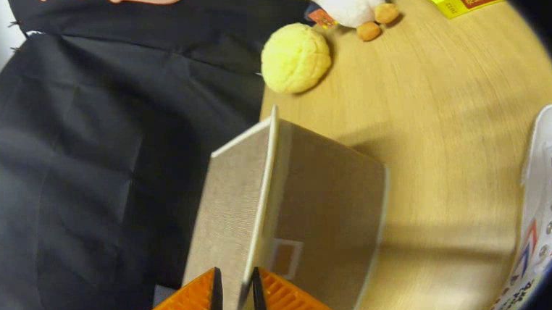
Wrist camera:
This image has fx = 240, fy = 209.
* **the spot at pixel (378, 135) depth estimate:** 331 millimetres
* **direct distance the spot at pixel (352, 268)–the spot at pixel (316, 183):** 129 millimetres
* **distance the black cloth wall seen at (72, 177) to the spot at pixel (77, 184):** 38 millimetres
* **straight-line distance the spot at pixel (419, 265) to the box seen at (332, 219):** 135 millimetres
* **the spot at pixel (411, 46) z distance from camera:** 291 millimetres
* **est. distance the spot at pixel (378, 135) to the spot at pixel (411, 46):** 179 millimetres
